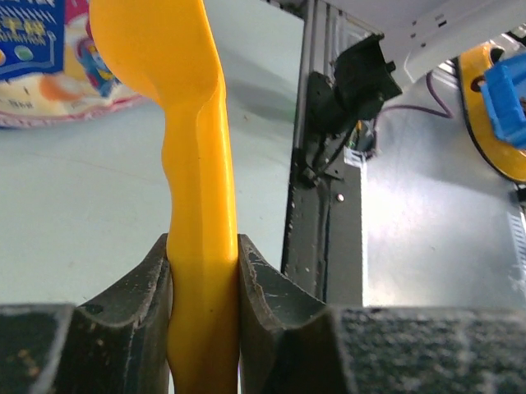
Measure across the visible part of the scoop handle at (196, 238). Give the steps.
Physical span ≈ 2.2 cm
Endpoints: (168, 239), (237, 238)
Apparent span = √((237 − 168)² + (239 − 238)²) = 69 px
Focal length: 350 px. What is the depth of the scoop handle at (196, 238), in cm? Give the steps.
Depth = focal length × physical span / apparent span = 350 × 2.2 / 69 = 11.2 cm
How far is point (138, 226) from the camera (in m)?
0.407
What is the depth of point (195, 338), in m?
0.101
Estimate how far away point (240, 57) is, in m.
0.572
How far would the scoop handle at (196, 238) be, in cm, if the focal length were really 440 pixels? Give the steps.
Depth = focal length × physical span / apparent span = 440 × 2.2 / 69 = 14.0 cm
